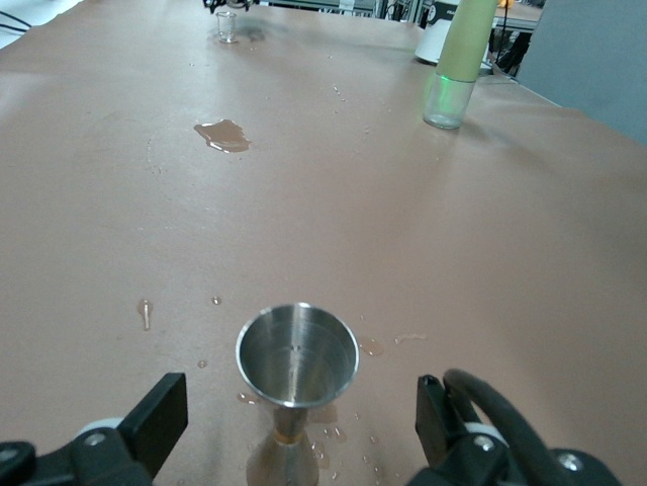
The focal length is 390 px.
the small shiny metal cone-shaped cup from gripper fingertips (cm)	1.9
